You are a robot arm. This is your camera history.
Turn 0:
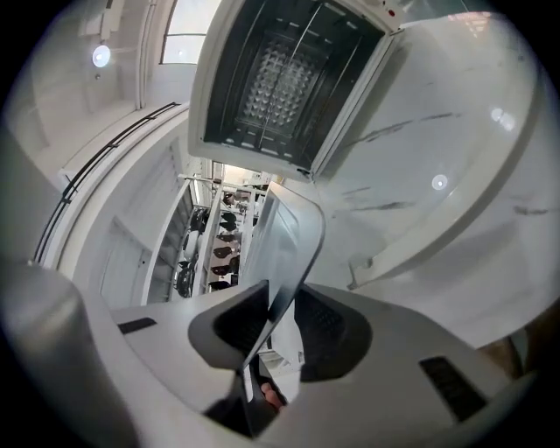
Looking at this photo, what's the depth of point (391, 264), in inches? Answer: 3.2 in
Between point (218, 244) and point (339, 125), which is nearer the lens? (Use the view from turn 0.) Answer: point (339, 125)
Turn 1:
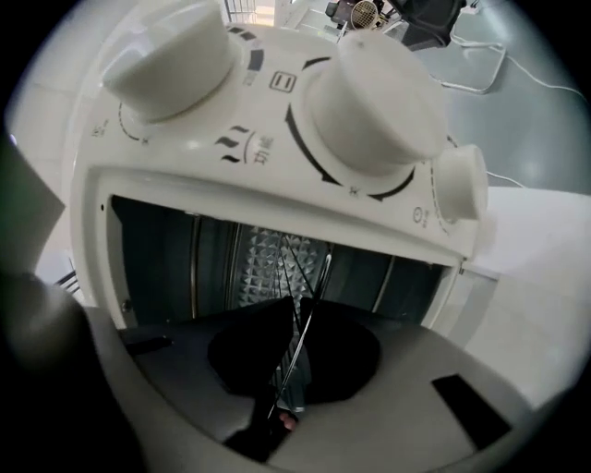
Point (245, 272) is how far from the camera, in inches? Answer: 11.6 in
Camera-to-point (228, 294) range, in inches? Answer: 11.5 in
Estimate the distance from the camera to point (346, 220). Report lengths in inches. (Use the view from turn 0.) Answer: 7.7 in
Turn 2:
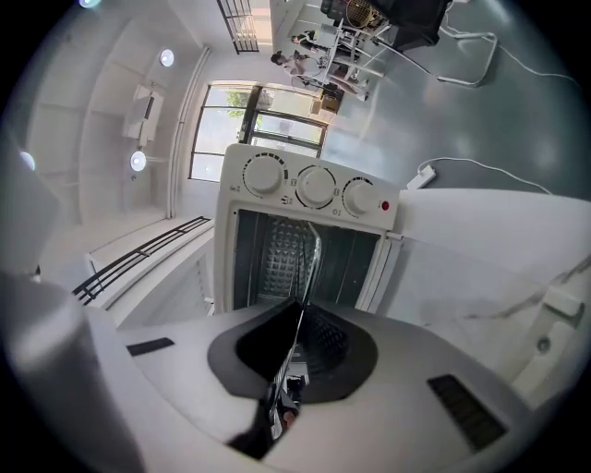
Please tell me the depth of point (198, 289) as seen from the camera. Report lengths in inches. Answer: 114.9 in
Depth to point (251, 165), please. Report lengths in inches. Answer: 5.7 in
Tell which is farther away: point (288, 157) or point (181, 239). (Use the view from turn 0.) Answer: point (181, 239)
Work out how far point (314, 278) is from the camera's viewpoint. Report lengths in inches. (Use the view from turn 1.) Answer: 12.9 in
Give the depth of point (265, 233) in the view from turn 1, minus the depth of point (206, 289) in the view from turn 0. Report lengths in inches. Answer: -44.0 in
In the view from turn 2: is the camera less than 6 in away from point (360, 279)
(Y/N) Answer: N
